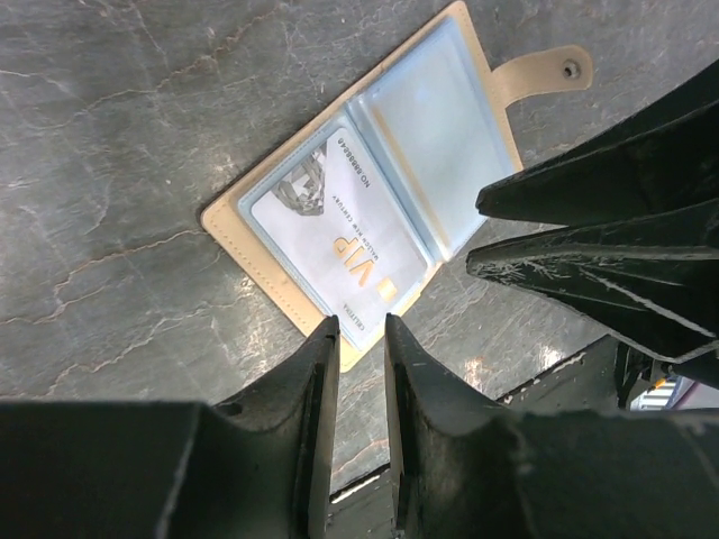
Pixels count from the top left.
What's the distance to the spot at pixel <424, 387> from the camera position in centimetres? Answer: 9 centimetres
Could you work out the distance between the spot at pixel <624, 236> and the spot at pixel <262, 265> in centimetres? Answer: 13 centimetres
Estimate the distance from the camera to the spot at pixel <624, 236>. In centimetres, please. Answer: 13 centimetres
What depth does the camera see the spot at pixel <383, 217> at in centimetres? Answer: 21 centimetres
Which of the spot at pixel <262, 265> and the spot at pixel <78, 96> is at the greater distance from the camera? Answer: The spot at pixel <262, 265>
